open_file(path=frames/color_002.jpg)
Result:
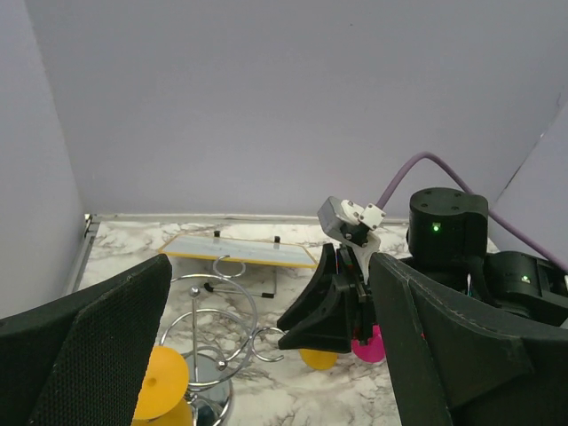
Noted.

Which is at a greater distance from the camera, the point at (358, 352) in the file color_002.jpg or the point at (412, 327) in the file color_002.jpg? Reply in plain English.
That's the point at (358, 352) in the file color_002.jpg.
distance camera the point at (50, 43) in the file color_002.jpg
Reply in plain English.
About 0.616 metres.
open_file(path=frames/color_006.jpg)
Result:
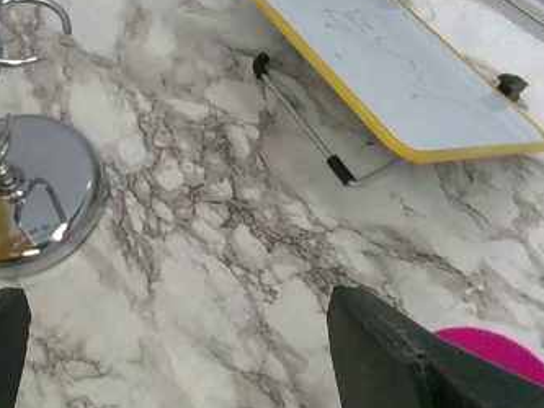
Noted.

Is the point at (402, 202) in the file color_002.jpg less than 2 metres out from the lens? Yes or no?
Yes.
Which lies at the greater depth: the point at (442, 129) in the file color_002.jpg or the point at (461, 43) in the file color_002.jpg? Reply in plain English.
The point at (442, 129) in the file color_002.jpg is more distant.
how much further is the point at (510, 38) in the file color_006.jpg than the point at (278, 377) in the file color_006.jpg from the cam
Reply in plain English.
Around 0.163 metres, I think.
